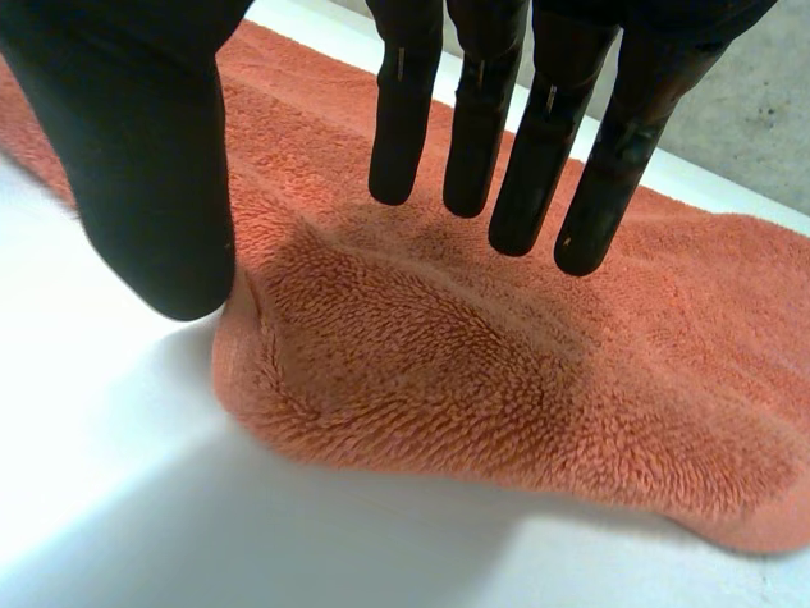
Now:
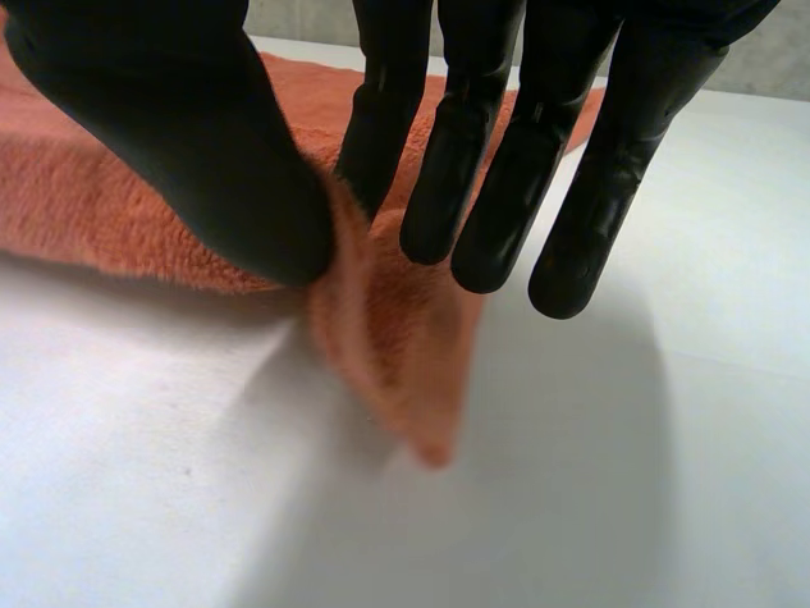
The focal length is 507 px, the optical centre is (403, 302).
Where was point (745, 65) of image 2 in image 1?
out of view
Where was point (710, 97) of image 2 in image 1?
out of view
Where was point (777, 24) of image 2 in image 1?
out of view
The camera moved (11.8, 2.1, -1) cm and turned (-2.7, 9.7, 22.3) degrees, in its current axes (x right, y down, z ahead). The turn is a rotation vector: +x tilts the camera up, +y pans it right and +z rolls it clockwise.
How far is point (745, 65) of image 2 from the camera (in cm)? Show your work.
Match in image 1: out of view, so can't triangulate
Depth by eye: about 54.9 cm
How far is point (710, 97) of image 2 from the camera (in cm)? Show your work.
Match in image 1: out of view, so can't triangulate
Depth by eye: about 53.3 cm
